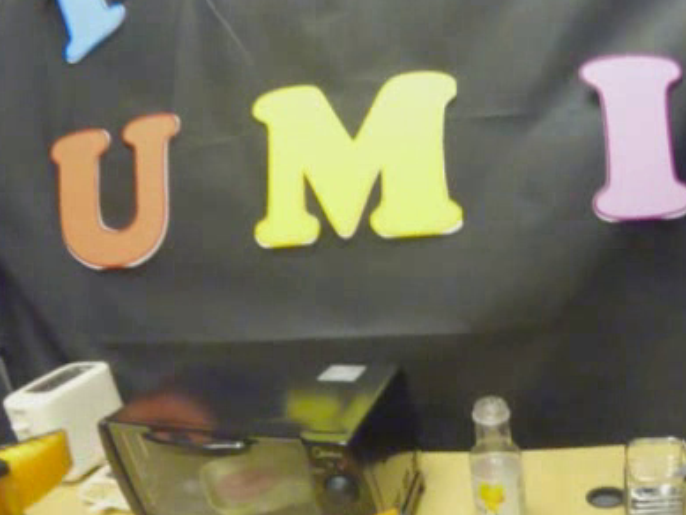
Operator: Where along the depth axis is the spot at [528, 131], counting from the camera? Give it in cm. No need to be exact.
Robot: roughly 81 cm
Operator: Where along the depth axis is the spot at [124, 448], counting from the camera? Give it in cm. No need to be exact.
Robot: roughly 63 cm
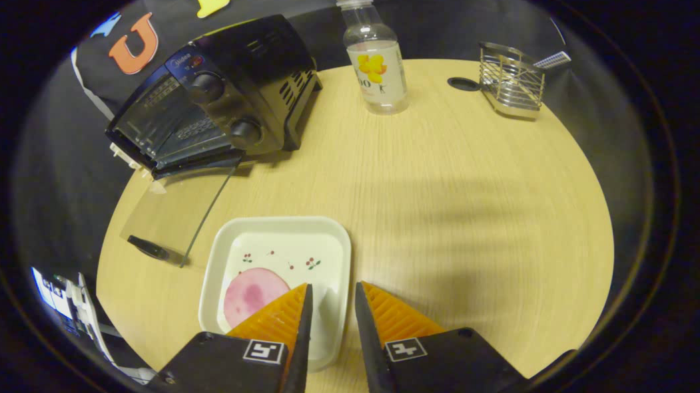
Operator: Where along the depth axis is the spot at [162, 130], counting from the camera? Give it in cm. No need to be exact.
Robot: roughly 29 cm
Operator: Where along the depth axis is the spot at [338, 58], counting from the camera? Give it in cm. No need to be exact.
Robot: roughly 43 cm
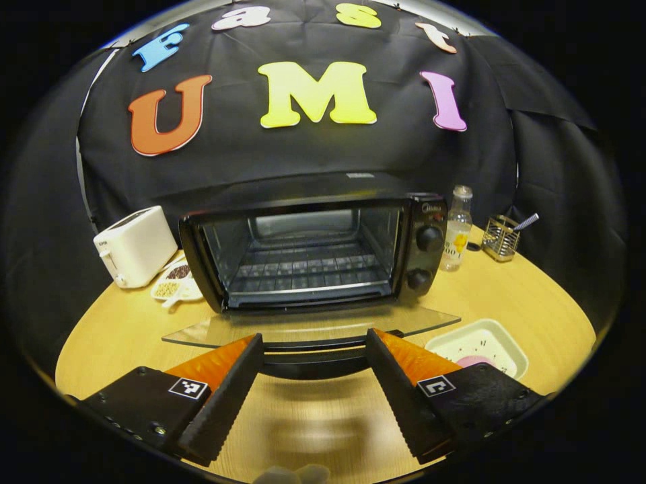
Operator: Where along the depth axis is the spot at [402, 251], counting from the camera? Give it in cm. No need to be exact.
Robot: roughly 25 cm
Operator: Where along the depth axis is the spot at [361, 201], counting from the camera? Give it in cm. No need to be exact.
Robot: roughly 22 cm
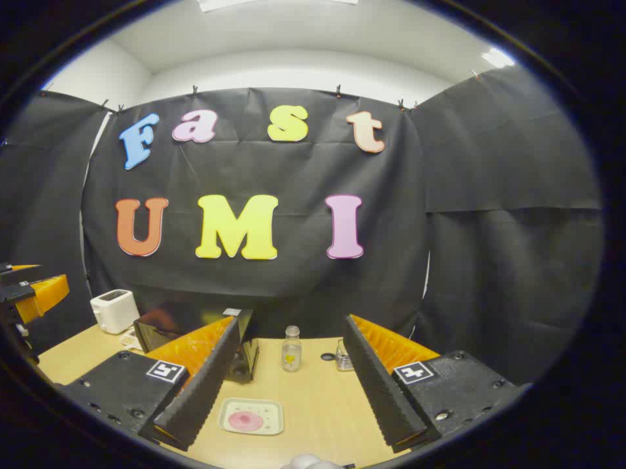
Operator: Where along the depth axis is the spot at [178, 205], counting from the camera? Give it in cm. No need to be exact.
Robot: roughly 75 cm
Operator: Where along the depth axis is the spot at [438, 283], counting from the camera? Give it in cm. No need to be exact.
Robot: roughly 81 cm
